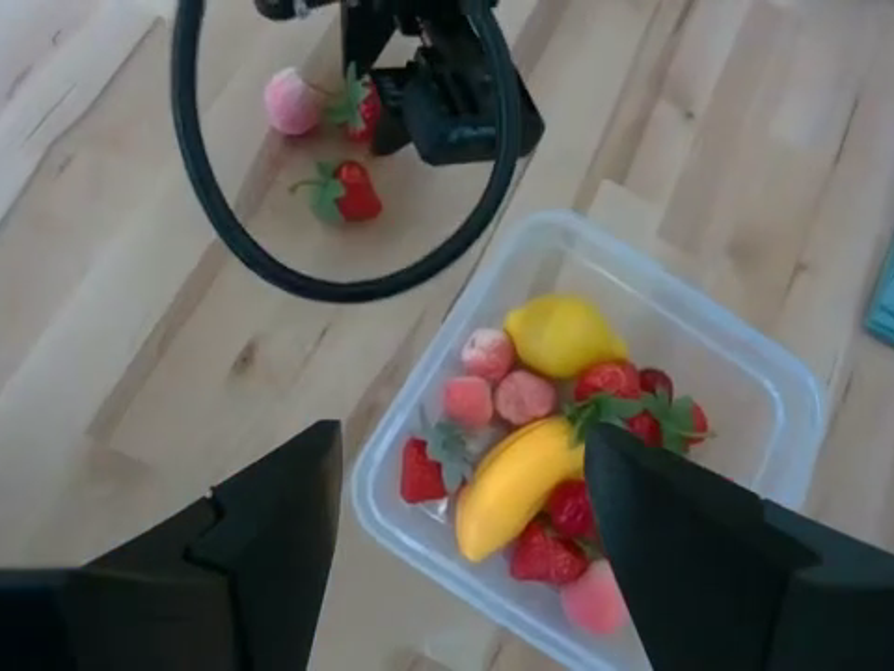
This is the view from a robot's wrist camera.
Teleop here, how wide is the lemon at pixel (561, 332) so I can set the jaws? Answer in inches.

about 1.8 inches

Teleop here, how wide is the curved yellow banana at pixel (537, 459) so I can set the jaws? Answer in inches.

about 1.3 inches

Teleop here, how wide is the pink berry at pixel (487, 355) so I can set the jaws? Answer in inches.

about 1.0 inches

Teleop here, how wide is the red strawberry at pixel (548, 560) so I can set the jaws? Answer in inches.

about 1.2 inches

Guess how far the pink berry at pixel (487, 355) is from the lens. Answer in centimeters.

about 30.2 centimeters

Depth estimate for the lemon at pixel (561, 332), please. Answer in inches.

about 11.6 inches

